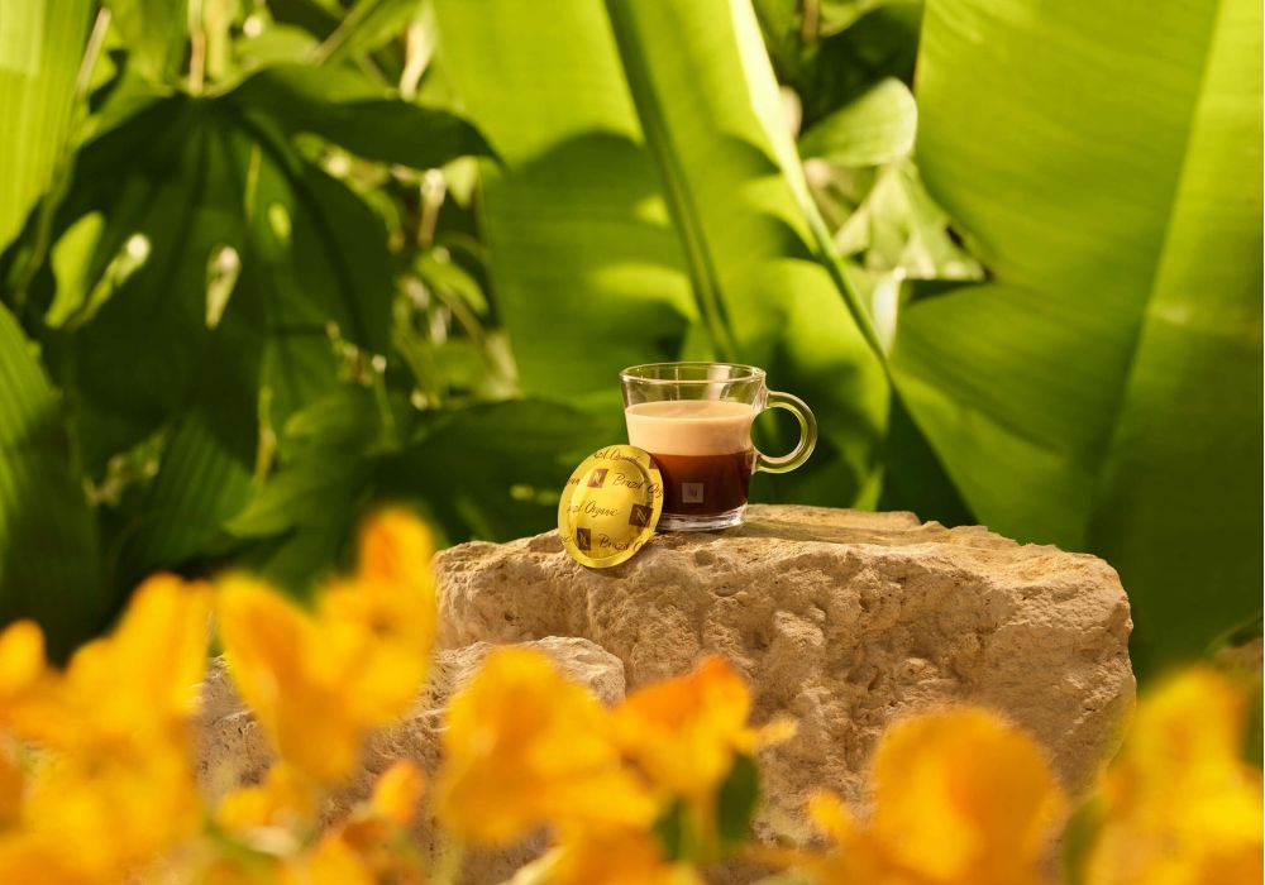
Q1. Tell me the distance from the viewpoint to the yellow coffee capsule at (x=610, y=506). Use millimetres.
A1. 739 mm.

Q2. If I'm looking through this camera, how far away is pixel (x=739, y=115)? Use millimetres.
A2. 949 mm.

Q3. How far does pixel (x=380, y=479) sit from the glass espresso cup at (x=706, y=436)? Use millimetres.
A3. 365 mm.

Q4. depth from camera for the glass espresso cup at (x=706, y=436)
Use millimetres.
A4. 745 mm.

